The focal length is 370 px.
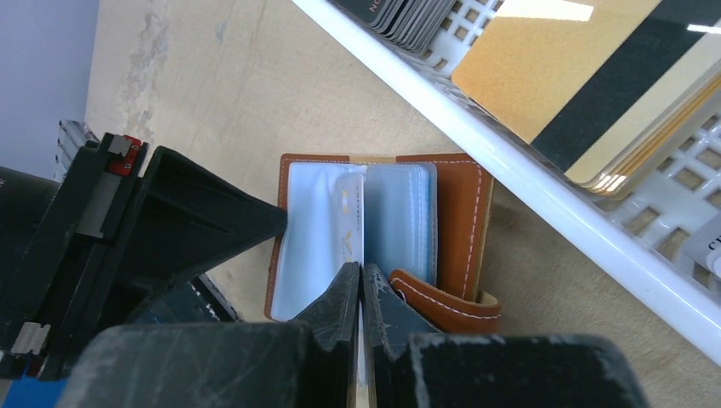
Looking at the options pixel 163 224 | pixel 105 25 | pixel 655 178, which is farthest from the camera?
pixel 105 25

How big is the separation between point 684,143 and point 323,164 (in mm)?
142

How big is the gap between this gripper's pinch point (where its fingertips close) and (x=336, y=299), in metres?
0.050

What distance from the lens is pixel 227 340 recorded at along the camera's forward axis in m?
0.033

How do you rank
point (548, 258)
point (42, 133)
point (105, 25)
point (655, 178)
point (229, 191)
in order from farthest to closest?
point (42, 133)
point (105, 25)
point (229, 191)
point (548, 258)
point (655, 178)

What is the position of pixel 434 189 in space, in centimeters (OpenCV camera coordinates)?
(2.4, -0.7, 13.2)

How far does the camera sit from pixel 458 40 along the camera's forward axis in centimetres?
15.3

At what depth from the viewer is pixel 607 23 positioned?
94 mm

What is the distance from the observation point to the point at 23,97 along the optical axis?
1.735ft

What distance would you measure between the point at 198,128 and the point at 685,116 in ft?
1.018

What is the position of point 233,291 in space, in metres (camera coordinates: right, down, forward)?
(-0.098, 0.061, 0.270)

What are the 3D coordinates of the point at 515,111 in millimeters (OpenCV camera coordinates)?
(43, -28, 107)

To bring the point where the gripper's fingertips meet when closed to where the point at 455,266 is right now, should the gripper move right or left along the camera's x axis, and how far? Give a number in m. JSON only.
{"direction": "right", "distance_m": 0.033}

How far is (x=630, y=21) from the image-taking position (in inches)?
3.57

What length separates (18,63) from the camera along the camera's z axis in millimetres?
510

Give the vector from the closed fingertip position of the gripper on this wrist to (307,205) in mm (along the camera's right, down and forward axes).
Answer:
(-31, -28, 54)

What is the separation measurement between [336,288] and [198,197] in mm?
111

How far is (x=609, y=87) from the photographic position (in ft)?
0.306

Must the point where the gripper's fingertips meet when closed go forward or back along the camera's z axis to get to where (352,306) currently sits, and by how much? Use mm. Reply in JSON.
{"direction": "back", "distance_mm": 53}

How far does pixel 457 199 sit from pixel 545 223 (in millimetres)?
34

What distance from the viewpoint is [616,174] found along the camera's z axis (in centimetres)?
9.4

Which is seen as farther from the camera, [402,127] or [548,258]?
[402,127]

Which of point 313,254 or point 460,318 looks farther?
point 313,254

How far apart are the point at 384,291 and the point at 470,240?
39mm

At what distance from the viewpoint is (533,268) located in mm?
137

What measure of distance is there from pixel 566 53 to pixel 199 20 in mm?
304

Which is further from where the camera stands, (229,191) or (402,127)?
(229,191)
